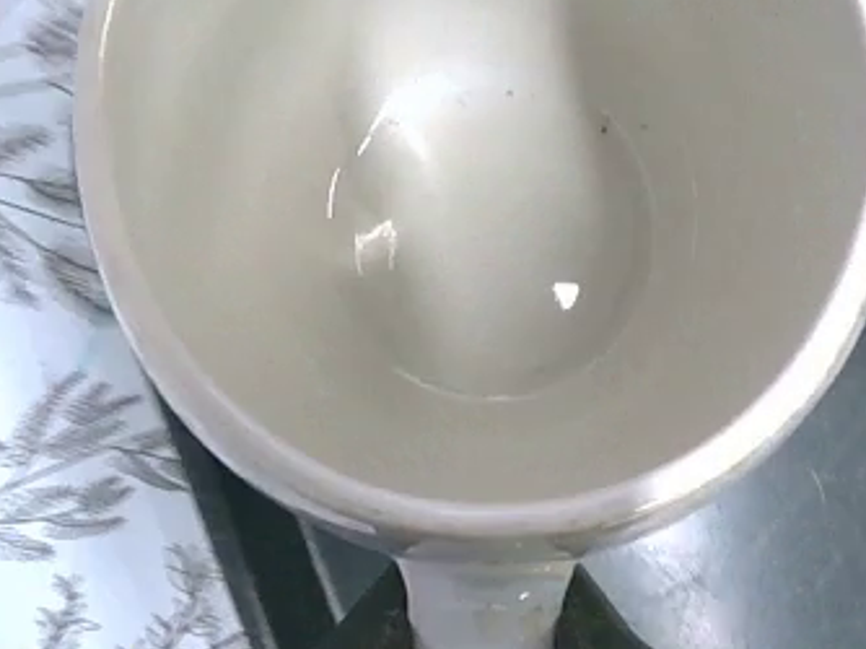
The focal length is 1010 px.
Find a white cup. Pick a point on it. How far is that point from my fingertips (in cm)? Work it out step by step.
Where the fingertips would meet: at (484, 577), depth ≈ 14.9 cm
White cup: at (493, 123), depth ≈ 14.3 cm
Forward = object depth - fingertip depth = 14.3 - 14.9 = -0.6 cm
Right of the fingertips ≈ 0.1 cm
Down from the fingertips ≈ -6.5 cm
Straight-line distance = √(forward² + right² + down²) = √((-0.6)² + 0.1² + (-6.5)²) = 6.5 cm
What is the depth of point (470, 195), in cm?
14.6
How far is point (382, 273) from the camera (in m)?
0.15
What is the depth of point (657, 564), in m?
0.25
